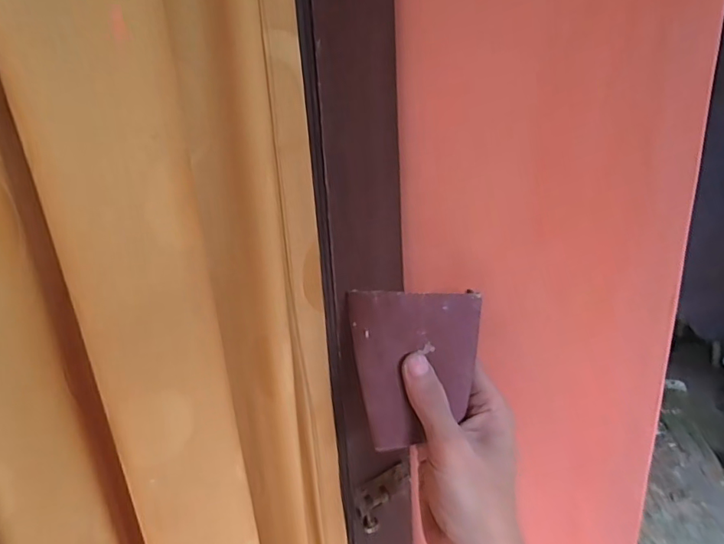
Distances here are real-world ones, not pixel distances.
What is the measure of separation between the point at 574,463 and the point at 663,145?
0.23 m

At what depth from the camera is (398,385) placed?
0.33 m

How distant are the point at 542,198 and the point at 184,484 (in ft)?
0.88

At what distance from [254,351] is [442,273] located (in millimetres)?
143

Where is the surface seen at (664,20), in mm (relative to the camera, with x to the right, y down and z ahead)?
(155, -129, 247)

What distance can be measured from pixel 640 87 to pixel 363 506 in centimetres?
35.1

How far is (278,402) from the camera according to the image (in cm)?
31.0

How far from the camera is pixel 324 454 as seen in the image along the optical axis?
373 mm

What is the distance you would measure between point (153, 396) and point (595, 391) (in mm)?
267

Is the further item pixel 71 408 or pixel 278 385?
pixel 278 385

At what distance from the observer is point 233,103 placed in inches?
10.00

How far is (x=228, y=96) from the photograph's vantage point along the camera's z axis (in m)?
0.25

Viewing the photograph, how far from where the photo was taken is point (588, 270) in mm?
316

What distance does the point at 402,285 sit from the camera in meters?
0.38

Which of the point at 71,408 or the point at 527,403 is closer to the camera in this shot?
the point at 71,408

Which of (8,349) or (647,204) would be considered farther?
(647,204)

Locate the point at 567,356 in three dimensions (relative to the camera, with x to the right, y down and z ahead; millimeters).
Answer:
(138, 57, 336)

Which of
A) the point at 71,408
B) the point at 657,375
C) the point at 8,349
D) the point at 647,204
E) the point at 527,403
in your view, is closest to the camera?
the point at 8,349

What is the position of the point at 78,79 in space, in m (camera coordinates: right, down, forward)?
(-0.111, -0.076, 0.207)

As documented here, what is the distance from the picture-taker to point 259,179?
264mm

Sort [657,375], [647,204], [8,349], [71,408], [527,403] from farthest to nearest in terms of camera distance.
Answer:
[527,403] → [657,375] → [647,204] → [71,408] → [8,349]

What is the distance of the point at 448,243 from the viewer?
0.36 metres

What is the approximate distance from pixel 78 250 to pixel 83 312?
0.094ft
